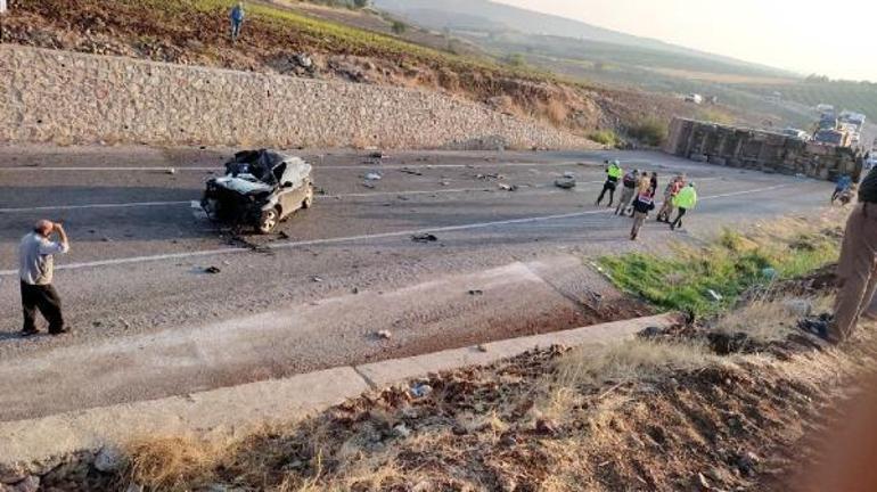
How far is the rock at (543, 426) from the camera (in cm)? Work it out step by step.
Edge pixels: (532, 429), (557, 429)
Real size ≈ 23.8 cm
Size in the image = 557 − 532 = 25 px
Focal length ≈ 710 px
Depth = focal length × real size ÷ size in the image = 710 × 23.8 ÷ 25 = 675.9 cm
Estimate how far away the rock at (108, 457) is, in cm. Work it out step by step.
Edge pixels: (93, 459), (124, 459)
Real size ≈ 27.4 cm
Size in the image = 124 − 93 = 31 px
Depth = focal length × real size ÷ size in the image = 710 × 27.4 ÷ 31 = 627.5 cm
